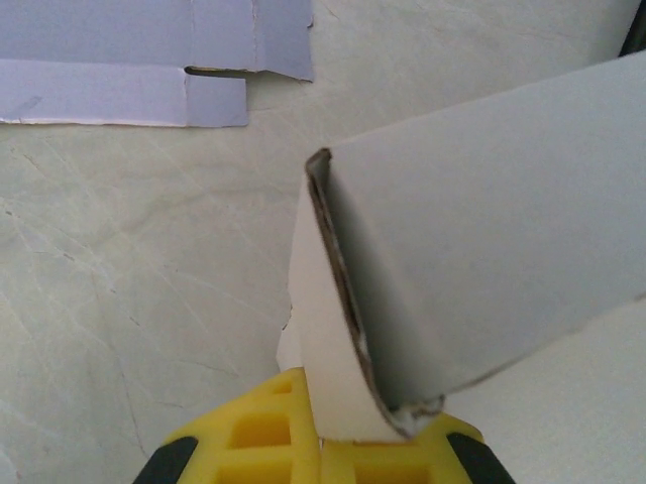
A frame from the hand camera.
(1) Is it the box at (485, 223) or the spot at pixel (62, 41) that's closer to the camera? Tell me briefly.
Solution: The box at (485, 223) is closest.
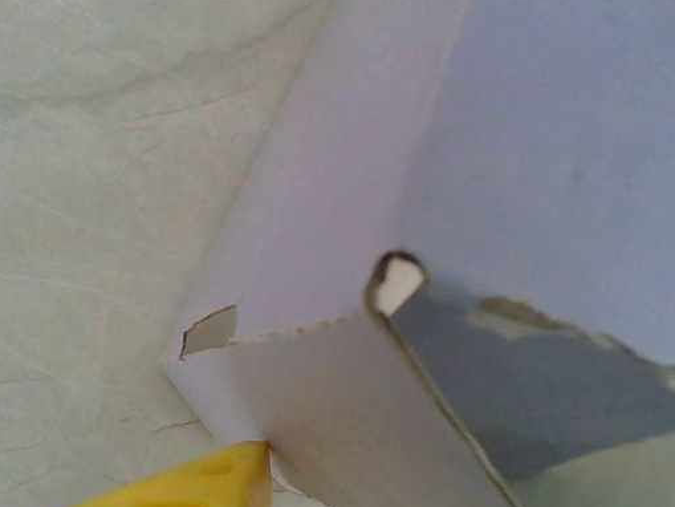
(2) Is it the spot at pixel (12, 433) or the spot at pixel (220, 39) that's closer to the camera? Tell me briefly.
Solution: The spot at pixel (12, 433) is closest.
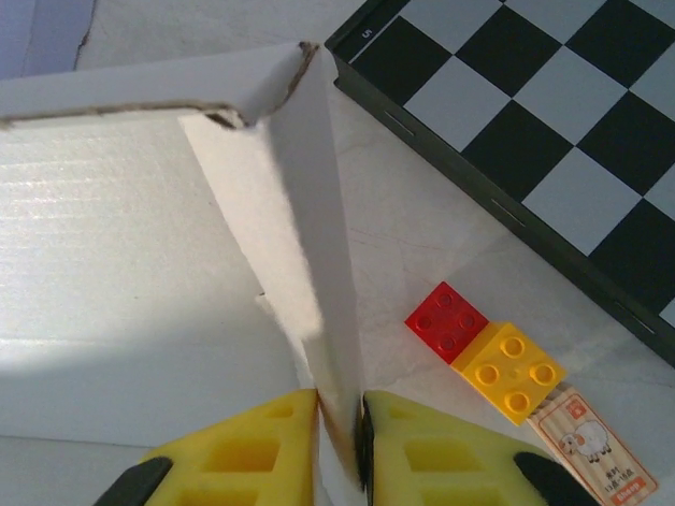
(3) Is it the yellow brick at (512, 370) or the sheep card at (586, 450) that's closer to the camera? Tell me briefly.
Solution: The yellow brick is closest.
